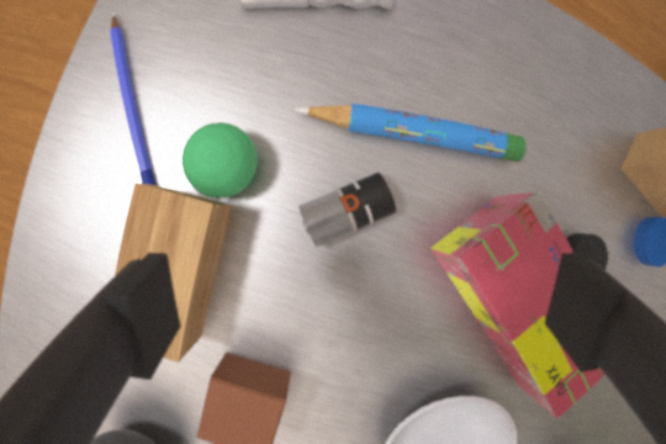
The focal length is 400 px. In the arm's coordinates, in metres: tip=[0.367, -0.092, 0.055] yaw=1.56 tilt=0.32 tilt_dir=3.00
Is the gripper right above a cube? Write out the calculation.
Cube: pixel (243, 402)
Spot straight below the gripper: (341, 249)
Offset right in the picture ≈ -0.054 m
Offset up in the picture ≈ -0.081 m
Picture right, in the arm's axes = (cos(yaw), sin(yaw)) = (cos(1.56), sin(1.56)) = (0.011, 1.000)
Picture up, in the arm's axes = (-sin(yaw), cos(yaw)) = (-1.000, 0.011)
Move = offset right × picture right + offset up × picture up = -0.054 × (0.011, 1.000) + (-0.081) × (-1.000, 0.011) = (0.080, -0.055) m
Goal = tip + move = (0.367, -0.092) + (0.080, -0.055) = (0.447, -0.147) m
Length of the move = √(0.080² + (-0.055)²) = 0.097 m
Lined up (within 0.02 m)? 0.097 ≥ 0.02, so no
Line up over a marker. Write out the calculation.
Marker: pixel (421, 130)
Spot straight below the gripper: (341, 249)
Offset right in the picture ≈ 0.046 m
Offset up in the picture ≈ 0.070 m
Picture right, in the arm's axes = (cos(yaw), sin(yaw)) = (cos(1.56), sin(1.56)) = (0.011, 1.000)
Picture up, in the arm's axes = (-sin(yaw), cos(yaw)) = (-1.000, 0.011)
Move = offset right × picture right + offset up × picture up = 0.046 × (0.011, 1.000) + 0.070 × (-1.000, 0.011) = (-0.069, 0.047) m
Goal = tip + move = (0.367, -0.092) + (-0.069, 0.047) = (0.298, -0.045) m
Length of the move = √((-0.069)² + 0.047²) = 0.083 m
Lined up to begin with (within 0.02 m)? 0.083 ≥ 0.02, so no
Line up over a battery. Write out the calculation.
Battery: pixel (348, 209)
Spot straight below the gripper: (341, 249)
Offset right in the picture ≈ 0.003 m
Offset up in the picture ≈ 0.024 m
Picture right, in the arm's axes = (cos(yaw), sin(yaw)) = (cos(1.56), sin(1.56)) = (0.011, 1.000)
Picture up, in the arm's axes = (-sin(yaw), cos(yaw)) = (-1.000, 0.011)
Move = offset right × picture right + offset up × picture up = 0.003 × (0.011, 1.000) + 0.024 × (-1.000, 0.011) = (-0.024, 0.003) m
Goal = tip + move = (0.367, -0.092) + (-0.024, 0.003) = (0.343, -0.089) m
Length of the move = √((-0.024)² + 0.003²) = 0.024 m
Lined up to begin with (within 0.02 m)? 0.024 ≥ 0.02, so no
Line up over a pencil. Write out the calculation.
Pencil: pixel (130, 105)
Spot straight below the gripper: (341, 249)
Offset right in the picture ≈ -0.134 m
Offset up in the picture ≈ 0.091 m
Picture right, in the arm's axes = (cos(yaw), sin(yaw)) = (cos(1.56), sin(1.56)) = (0.011, 1.000)
Picture up, in the arm's axes = (-sin(yaw), cos(yaw)) = (-1.000, 0.011)
Move = offset right × picture right + offset up × picture up = -0.134 × (0.011, 1.000) + 0.091 × (-1.000, 0.011) = (-0.092, -0.133) m
Goal = tip + move = (0.367, -0.092) + (-0.092, -0.133) = (0.275, -0.225) m
Length of the move = √((-0.092)² + (-0.133)²) = 0.162 m
Lined up to begin with (within 0.02 m)? 0.162 ≥ 0.02, so no
